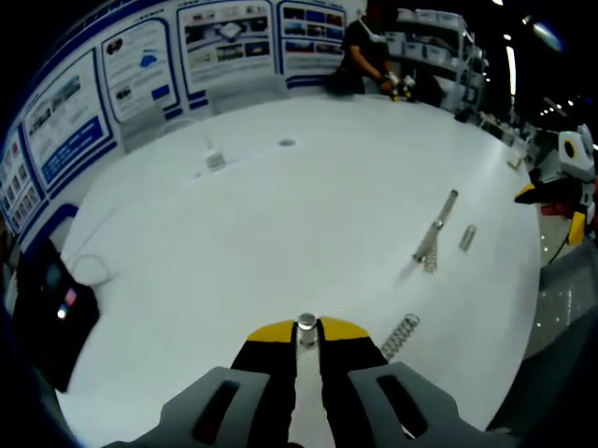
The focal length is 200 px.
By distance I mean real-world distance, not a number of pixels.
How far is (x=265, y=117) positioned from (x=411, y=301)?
70.2cm

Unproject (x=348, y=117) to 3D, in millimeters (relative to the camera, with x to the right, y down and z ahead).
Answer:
(164, -392, 605)

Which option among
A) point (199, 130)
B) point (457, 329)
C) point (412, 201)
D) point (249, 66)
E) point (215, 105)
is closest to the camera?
point (457, 329)

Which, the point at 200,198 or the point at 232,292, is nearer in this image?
the point at 232,292

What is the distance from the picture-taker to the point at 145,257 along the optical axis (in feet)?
0.707

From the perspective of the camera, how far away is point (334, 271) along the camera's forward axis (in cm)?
20.2

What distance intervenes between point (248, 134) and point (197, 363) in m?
0.534

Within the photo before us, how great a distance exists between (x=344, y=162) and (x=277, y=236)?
21.2 centimetres

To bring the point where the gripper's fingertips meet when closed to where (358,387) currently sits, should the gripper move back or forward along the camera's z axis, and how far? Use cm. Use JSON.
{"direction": "back", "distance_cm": 6.9}

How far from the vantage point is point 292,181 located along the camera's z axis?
318 mm

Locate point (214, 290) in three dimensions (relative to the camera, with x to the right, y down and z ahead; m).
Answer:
(-0.092, 0.065, 0.188)

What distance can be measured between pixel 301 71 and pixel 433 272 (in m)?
2.440

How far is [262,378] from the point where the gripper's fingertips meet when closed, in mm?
64

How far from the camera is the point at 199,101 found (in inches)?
56.64

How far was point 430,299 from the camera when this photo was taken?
0.554 ft

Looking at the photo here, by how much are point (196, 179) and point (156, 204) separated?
0.313ft

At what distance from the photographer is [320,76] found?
75.37 inches

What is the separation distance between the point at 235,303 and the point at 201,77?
205.8 cm

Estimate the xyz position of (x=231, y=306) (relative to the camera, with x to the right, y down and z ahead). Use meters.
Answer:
(-0.070, 0.077, 0.176)

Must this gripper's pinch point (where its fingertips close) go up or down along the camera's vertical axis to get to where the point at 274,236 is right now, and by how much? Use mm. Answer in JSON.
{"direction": "up", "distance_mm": 49}

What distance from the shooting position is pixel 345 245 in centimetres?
22.4

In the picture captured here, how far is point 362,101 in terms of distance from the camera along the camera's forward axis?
2.878 feet

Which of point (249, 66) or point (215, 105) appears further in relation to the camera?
point (249, 66)

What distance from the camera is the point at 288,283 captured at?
19.4cm

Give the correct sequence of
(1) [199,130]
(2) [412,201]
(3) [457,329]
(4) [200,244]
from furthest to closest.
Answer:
(1) [199,130] > (2) [412,201] > (4) [200,244] > (3) [457,329]

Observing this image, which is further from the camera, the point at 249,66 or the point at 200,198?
the point at 249,66

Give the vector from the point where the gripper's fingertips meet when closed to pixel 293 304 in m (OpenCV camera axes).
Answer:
(-0.011, 0.013, 0.062)
